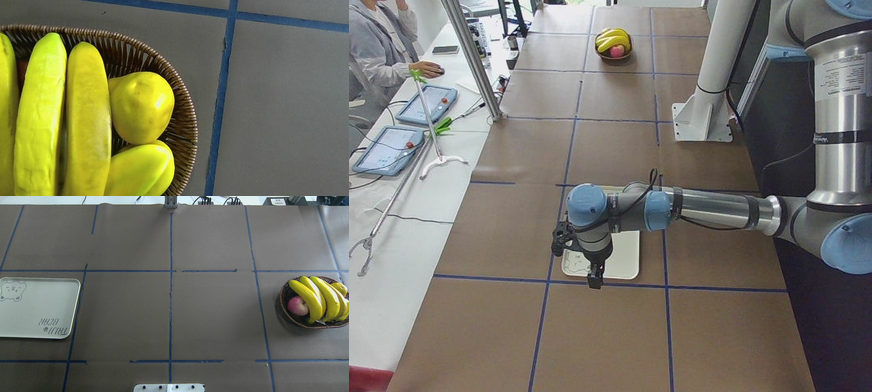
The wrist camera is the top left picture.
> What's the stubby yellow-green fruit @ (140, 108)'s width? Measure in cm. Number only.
6.1
